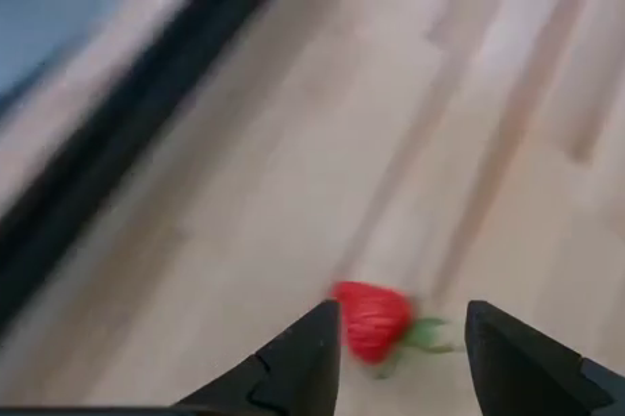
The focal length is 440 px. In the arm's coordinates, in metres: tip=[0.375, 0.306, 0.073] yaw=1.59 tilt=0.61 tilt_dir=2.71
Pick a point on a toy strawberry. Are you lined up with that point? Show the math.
Toy strawberry: pixel (372, 320)
Going straight down, the gripper lands at: (347, 327)
Gap right in the picture ≈ 0.010 m
Gap up in the picture ≈ 0.003 m
Picture right, in the arm's axes = (cos(yaw), sin(yaw)) = (cos(1.59), sin(1.59)) = (-0.019, 1.000)
Picture up, in the arm's axes = (-sin(yaw), cos(yaw)) = (-1.000, -0.019)
Move = gap right × picture right + gap up × picture up = 0.010 × (-0.019, 1.000) + 0.003 × (-1.000, -0.019) = (-0.003, 0.010) m
Goal = tip + move = (0.375, 0.306) + (-0.003, 0.010) = (0.372, 0.316) m
Distance to move = √((-0.003)² + 0.010²) = 0.010 m
Lined up (within 0.02 m)? 0.010 < 0.02, so yes
